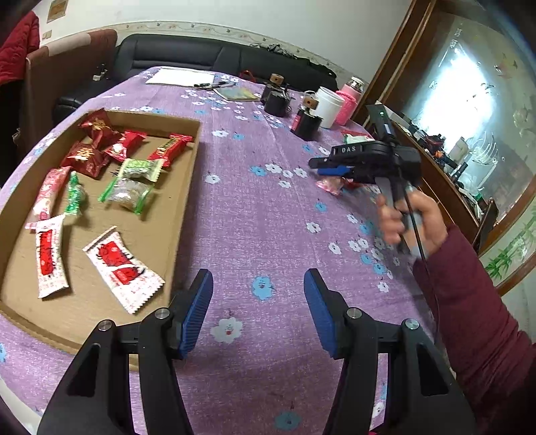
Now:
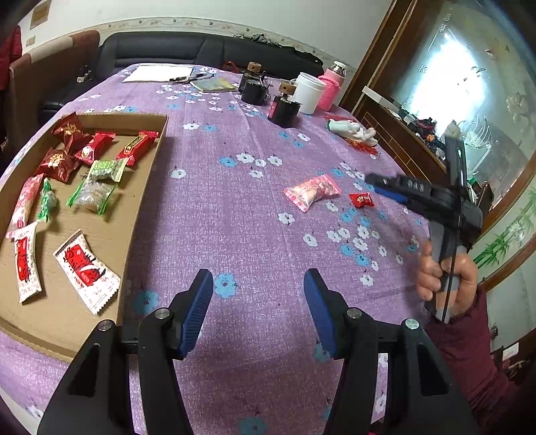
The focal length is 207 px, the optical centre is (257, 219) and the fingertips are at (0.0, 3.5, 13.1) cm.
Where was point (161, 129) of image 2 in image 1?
[195, 134]
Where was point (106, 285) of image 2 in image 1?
[145, 284]
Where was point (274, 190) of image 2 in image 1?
[301, 201]
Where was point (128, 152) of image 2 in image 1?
[162, 153]
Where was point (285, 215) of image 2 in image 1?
[312, 225]
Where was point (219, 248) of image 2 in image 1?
[256, 252]
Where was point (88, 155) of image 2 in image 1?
[120, 152]
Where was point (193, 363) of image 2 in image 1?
[233, 362]
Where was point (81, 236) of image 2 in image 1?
[116, 234]
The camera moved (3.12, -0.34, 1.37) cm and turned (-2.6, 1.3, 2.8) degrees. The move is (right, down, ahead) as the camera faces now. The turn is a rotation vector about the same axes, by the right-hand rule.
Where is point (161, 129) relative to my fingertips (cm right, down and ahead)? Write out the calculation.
In image 1: (195, 134)
Lens distortion: too large to triangulate
Depth ≈ 25.1 cm
Right of the camera ≈ -13.7 cm
Down from the camera ≈ -12.8 cm
Offset = (right, down, depth) - fingertips = (-13.7, -12.8, 25.1) - (0.0, 3.5, 13.1) = (-13.7, -16.3, 12.0) cm
Between the fingers? no
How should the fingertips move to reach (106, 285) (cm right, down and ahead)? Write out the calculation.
In image 1: (145, 284)
Lens distortion: too large to triangulate
Depth ≈ 12.3 cm
Right of the camera ≈ -11.8 cm
Down from the camera ≈ 5.1 cm
Offset = (right, down, depth) - fingertips = (-11.8, 5.1, 12.3) - (0.0, 3.5, 13.1) = (-11.8, 1.6, -0.8) cm
Between the fingers? no
